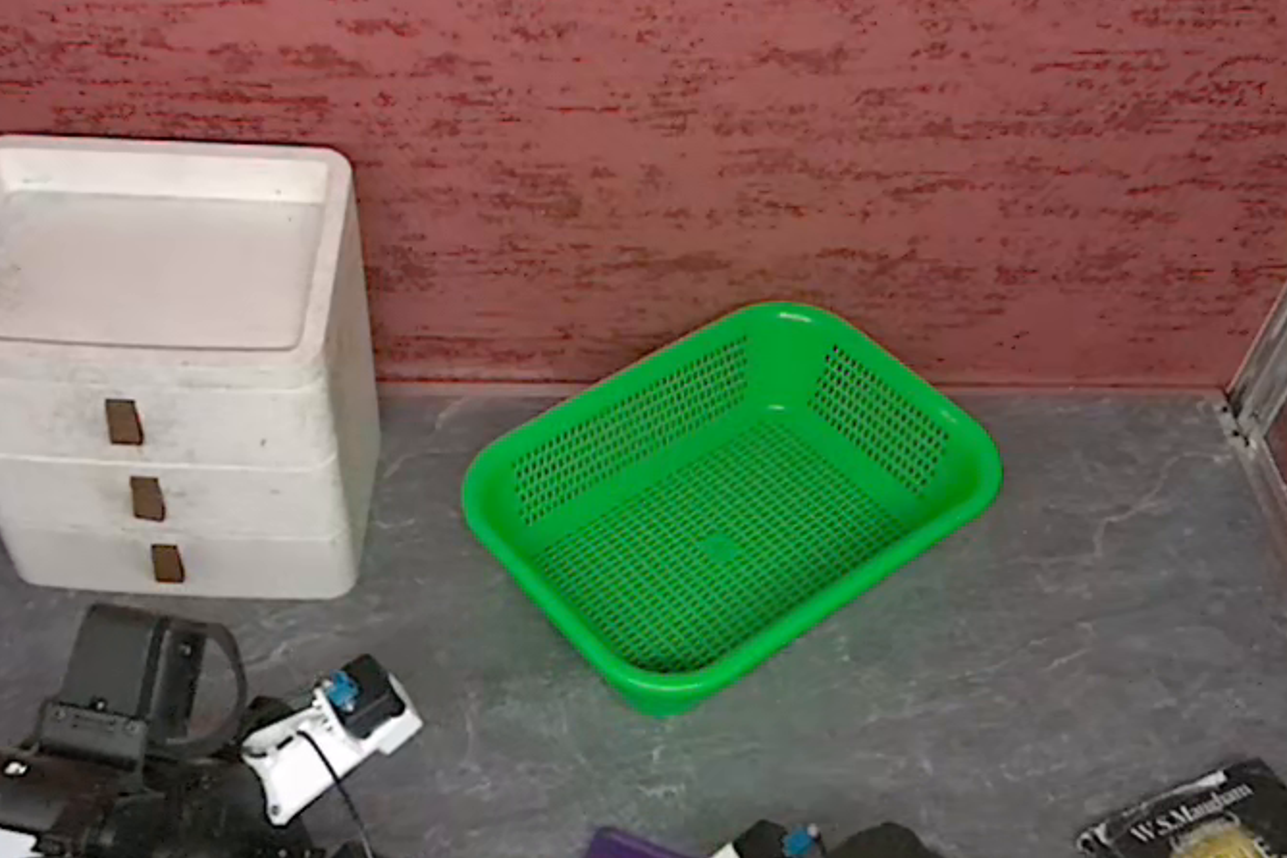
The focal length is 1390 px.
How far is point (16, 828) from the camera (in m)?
0.575
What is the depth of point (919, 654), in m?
1.071
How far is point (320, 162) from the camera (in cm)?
100.1
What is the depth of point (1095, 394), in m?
1.245
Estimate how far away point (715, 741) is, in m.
1.017
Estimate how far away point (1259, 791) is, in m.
0.969
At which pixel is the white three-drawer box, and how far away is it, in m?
(157, 363), 0.903 m
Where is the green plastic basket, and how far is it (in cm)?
(669, 517), 114.1 cm
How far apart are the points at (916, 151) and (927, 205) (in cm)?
5.5
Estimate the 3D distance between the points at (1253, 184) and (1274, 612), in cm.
33.9
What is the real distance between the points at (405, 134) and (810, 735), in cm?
54.4
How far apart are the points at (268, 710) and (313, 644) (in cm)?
28.4
